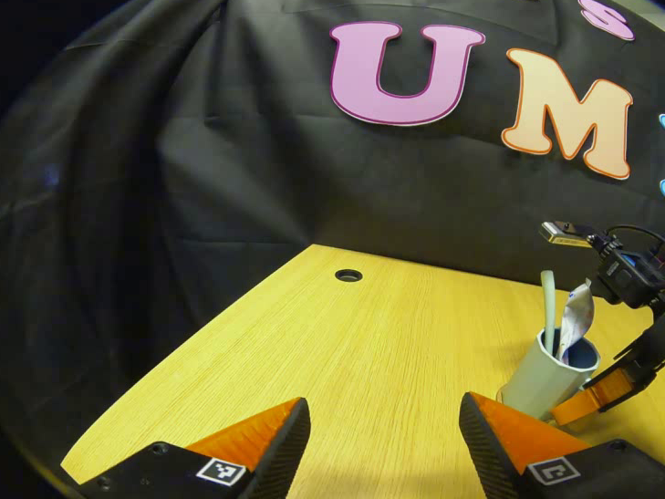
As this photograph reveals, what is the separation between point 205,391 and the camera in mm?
250

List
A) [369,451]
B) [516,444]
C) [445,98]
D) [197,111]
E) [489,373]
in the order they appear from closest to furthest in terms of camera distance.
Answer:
1. [516,444]
2. [369,451]
3. [489,373]
4. [445,98]
5. [197,111]

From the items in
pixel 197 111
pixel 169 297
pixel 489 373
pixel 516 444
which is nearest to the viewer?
pixel 516 444

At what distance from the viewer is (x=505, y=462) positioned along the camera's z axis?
2.38 inches

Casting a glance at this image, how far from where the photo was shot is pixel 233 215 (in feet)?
2.09

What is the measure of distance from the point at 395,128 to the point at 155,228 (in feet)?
2.08

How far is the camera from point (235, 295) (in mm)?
715

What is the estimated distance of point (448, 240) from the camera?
56.7 cm

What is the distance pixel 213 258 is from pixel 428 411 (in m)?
0.61

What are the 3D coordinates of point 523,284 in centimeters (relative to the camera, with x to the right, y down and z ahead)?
(42.0, 8.1, 54.4)

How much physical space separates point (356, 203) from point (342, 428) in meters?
0.47

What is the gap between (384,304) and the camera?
43.4 cm

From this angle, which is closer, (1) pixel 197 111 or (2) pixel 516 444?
(2) pixel 516 444

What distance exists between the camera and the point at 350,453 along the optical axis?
0.19m

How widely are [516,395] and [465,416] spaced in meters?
0.17

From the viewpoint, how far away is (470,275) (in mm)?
567

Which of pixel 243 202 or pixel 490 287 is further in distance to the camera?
pixel 243 202

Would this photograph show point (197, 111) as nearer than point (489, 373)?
No

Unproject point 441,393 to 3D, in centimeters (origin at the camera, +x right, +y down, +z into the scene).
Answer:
(11.2, 17.6, 26.1)

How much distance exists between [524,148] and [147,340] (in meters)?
1.07

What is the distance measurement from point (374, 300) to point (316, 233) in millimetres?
251

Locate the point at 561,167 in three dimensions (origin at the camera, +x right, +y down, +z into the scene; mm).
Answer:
(451, -211, 440)

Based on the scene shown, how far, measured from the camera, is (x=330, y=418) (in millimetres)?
230
